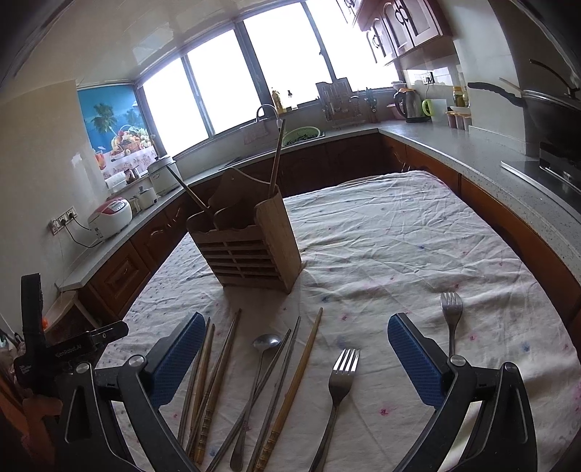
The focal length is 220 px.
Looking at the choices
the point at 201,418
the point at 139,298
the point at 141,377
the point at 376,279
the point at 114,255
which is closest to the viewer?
the point at 141,377

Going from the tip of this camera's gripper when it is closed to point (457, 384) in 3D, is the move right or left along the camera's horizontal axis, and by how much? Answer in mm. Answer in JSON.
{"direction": "right", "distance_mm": 53}

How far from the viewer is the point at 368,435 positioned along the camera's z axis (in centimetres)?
13.6

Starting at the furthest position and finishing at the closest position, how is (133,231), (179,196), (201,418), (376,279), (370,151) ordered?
(179,196) → (370,151) → (133,231) → (376,279) → (201,418)

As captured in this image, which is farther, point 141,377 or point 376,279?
point 376,279

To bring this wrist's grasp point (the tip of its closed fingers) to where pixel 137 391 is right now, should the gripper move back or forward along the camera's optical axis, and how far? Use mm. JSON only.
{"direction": "back", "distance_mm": 82}

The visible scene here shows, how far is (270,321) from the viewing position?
289mm

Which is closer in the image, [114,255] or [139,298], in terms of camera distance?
[139,298]

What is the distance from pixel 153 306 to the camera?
1.312ft

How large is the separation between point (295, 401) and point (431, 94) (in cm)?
188.3

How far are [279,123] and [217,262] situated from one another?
164.9 centimetres

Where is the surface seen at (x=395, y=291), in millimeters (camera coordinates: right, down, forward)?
(128, 53, 263)

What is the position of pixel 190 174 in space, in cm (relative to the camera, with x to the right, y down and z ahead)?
(-111.8, -79.9, 209.5)

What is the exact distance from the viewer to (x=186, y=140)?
2.038m

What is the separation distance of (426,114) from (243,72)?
1.701 metres

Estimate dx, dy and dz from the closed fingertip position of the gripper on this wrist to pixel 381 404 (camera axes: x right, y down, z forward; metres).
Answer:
(0.077, 0.105, 0.028)

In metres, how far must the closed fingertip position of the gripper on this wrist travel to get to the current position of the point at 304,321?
0.155

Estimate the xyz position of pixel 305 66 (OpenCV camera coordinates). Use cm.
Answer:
(9.3, -167.5, 153.8)

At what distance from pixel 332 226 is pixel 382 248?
133 millimetres

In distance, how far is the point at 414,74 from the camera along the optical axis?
4.023 feet

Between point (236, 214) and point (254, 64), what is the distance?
2117 mm

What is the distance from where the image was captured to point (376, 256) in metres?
0.331

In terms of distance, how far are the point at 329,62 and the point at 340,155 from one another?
1.103 m

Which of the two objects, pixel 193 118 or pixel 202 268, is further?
pixel 193 118

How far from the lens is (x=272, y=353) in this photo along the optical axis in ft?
0.808

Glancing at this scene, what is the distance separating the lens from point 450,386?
5.2 cm

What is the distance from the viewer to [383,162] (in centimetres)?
128.3
